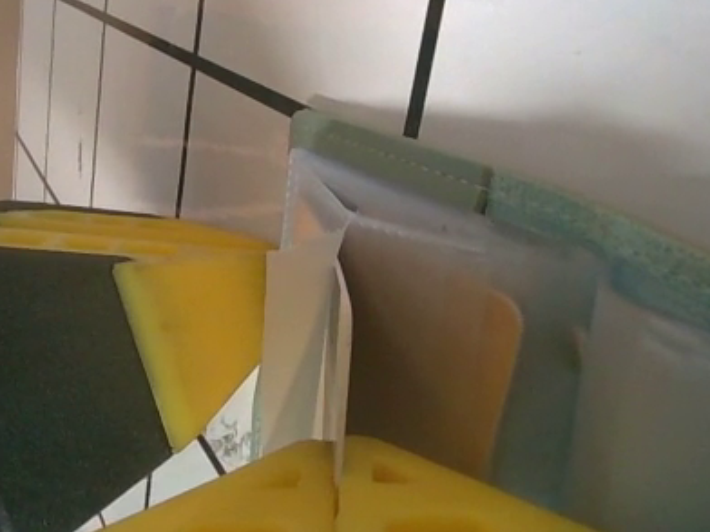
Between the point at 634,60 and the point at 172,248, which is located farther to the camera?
the point at 172,248

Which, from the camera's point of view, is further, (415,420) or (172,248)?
(172,248)

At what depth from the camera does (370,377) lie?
123 millimetres

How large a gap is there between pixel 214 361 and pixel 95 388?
2.1 centimetres

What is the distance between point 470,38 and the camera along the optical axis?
0.346 ft

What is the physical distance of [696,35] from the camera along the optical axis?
0.077 m

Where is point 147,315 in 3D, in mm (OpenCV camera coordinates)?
(-35, 8, 119)

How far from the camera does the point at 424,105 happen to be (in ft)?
0.377

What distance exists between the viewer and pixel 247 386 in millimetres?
176

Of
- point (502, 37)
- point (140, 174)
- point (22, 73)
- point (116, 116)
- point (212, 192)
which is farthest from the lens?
point (22, 73)

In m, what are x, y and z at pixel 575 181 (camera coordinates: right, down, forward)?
(0.028, -0.011, 0.092)

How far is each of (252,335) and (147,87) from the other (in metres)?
0.127

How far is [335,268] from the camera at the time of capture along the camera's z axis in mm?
122

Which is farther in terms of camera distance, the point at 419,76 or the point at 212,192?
the point at 212,192

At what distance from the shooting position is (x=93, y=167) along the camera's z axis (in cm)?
29.5

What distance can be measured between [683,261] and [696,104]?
0.017 metres

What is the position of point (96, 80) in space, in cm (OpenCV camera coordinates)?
(-10.6, -7.6, 28.4)

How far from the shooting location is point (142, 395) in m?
0.122

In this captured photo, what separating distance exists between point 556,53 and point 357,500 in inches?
2.38

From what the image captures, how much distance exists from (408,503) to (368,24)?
0.279 ft

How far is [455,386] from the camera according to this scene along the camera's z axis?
10.8 cm

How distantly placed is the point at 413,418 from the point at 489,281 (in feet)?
0.090

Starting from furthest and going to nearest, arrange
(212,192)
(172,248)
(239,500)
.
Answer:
(212,192)
(172,248)
(239,500)
